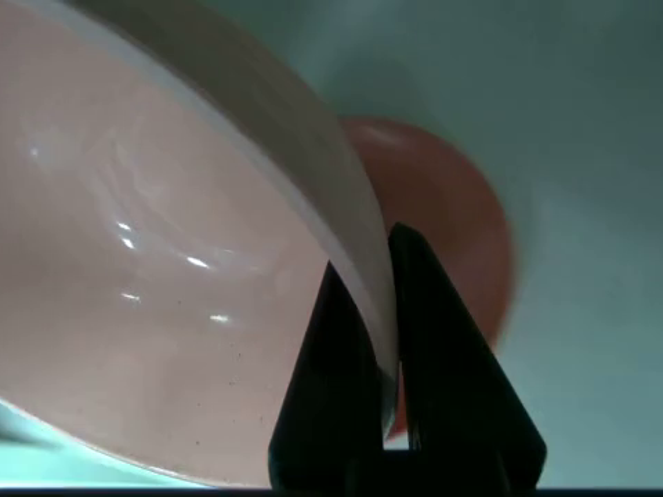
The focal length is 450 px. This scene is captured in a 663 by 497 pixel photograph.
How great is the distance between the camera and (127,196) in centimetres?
15.3

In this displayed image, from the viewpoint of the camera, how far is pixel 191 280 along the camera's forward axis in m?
0.163

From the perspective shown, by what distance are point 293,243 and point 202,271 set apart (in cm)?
3.8

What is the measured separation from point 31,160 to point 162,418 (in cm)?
9.4

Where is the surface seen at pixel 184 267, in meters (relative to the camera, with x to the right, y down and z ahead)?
(-0.052, 0.007, 0.162)

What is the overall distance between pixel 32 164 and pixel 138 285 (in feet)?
0.168

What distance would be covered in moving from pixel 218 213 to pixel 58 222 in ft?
0.184

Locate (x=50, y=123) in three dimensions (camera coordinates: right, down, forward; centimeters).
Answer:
(-8.3, -3.7, 13.8)

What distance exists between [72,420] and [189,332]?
4.6 centimetres

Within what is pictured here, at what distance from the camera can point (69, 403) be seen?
156 millimetres

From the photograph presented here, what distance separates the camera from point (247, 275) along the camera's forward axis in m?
0.155

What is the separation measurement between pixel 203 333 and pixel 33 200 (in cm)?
7.1

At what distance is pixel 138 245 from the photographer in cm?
16.2

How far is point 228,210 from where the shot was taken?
14.9cm

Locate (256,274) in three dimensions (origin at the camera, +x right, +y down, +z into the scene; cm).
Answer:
(-2.5, 0.9, 15.4)

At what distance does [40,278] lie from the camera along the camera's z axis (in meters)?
0.160

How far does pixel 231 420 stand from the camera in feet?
0.503

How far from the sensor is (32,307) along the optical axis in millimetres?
159
